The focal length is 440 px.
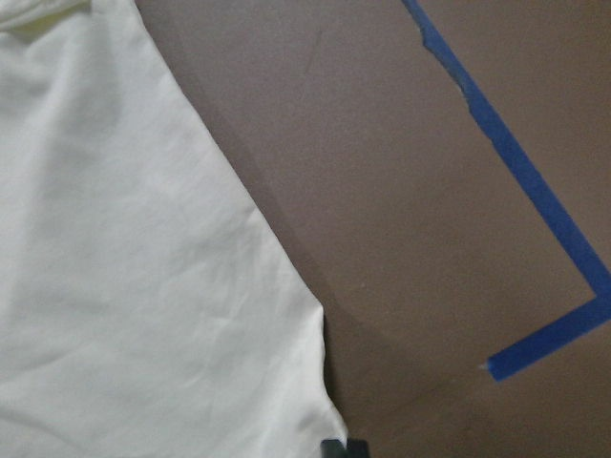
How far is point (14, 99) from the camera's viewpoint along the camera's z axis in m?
0.225

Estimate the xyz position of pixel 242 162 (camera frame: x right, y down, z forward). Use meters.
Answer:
(-0.031, -0.031, 0.210)

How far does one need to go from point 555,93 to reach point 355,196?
101mm

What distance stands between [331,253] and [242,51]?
4.40 inches

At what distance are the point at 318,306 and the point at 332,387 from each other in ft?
0.112

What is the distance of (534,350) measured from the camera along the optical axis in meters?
0.179

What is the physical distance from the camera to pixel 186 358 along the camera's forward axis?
19.3cm

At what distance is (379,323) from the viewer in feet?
0.617

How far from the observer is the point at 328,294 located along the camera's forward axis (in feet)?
0.633

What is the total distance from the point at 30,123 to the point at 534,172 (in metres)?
0.242

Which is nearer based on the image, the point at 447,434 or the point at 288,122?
the point at 447,434

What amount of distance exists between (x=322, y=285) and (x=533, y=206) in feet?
0.319

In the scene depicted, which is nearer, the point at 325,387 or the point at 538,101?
the point at 325,387

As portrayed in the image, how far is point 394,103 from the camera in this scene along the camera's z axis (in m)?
0.207

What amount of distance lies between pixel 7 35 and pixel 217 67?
0.116 metres

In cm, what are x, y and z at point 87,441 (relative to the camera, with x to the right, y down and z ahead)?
(-9.5, 9.3, 19.1)

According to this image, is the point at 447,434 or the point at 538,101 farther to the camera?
the point at 538,101

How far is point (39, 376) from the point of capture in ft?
0.650

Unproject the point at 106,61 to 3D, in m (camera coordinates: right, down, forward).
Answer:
(-0.101, -0.084, 0.222)

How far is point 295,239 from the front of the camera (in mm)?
200

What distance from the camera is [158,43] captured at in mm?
228
